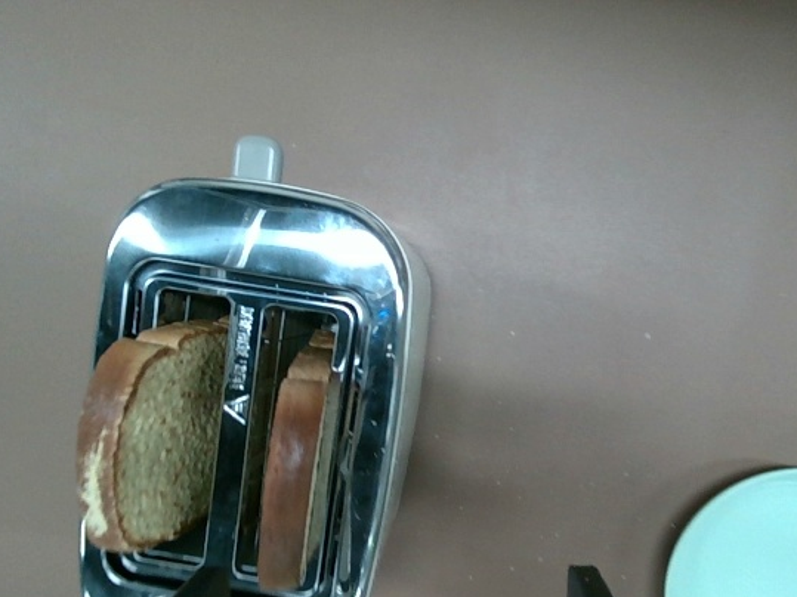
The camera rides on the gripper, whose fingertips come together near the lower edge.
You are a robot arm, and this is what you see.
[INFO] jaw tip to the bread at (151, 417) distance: 15.3 cm
